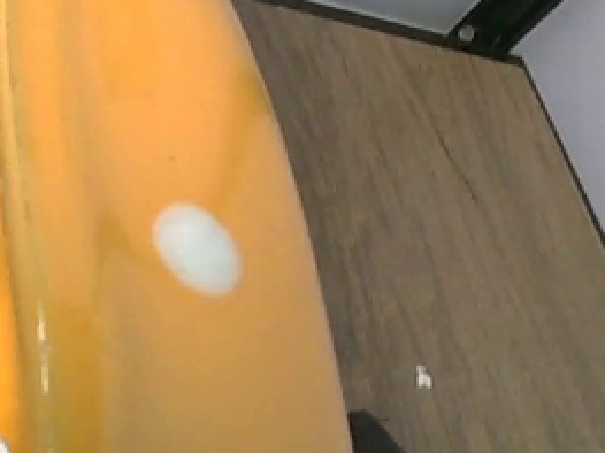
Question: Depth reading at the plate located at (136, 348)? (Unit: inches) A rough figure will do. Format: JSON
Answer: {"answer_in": 3}

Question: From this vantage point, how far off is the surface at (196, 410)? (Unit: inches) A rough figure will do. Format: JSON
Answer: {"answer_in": 3}

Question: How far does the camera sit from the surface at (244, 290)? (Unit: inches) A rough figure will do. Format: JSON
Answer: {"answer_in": 3}

